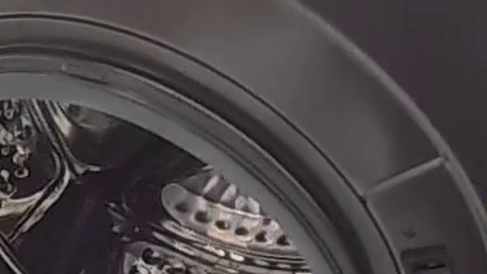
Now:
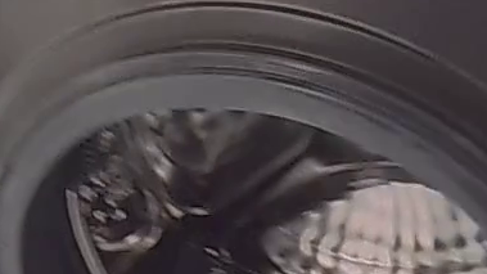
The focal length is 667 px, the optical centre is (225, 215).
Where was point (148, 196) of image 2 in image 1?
[53, 154]
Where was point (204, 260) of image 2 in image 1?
[105, 214]
